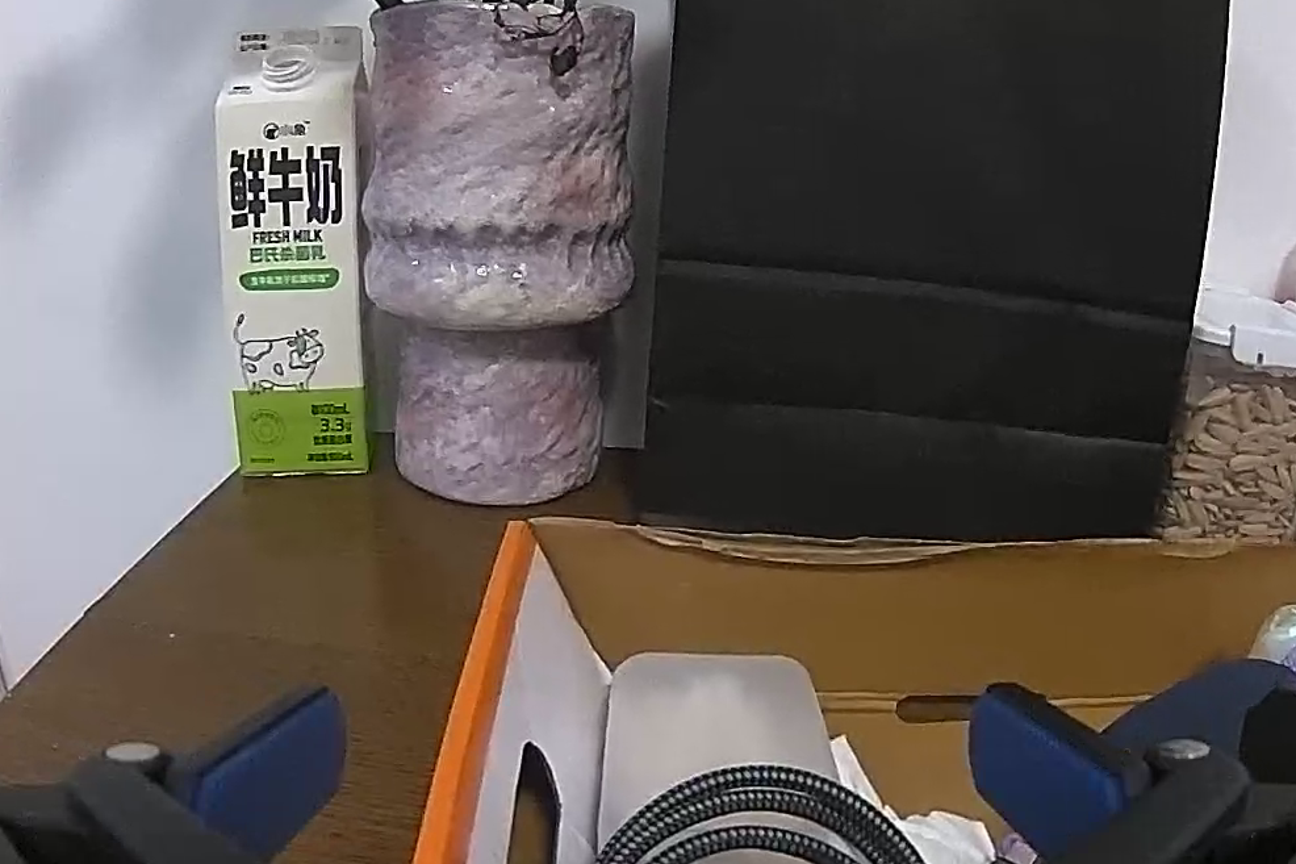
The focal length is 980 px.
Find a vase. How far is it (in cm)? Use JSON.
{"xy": [496, 208], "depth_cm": 41.6}
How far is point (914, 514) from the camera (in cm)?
46.4
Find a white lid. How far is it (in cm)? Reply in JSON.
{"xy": [1262, 333], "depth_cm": 41.1}
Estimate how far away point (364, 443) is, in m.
0.508
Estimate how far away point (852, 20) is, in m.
0.393
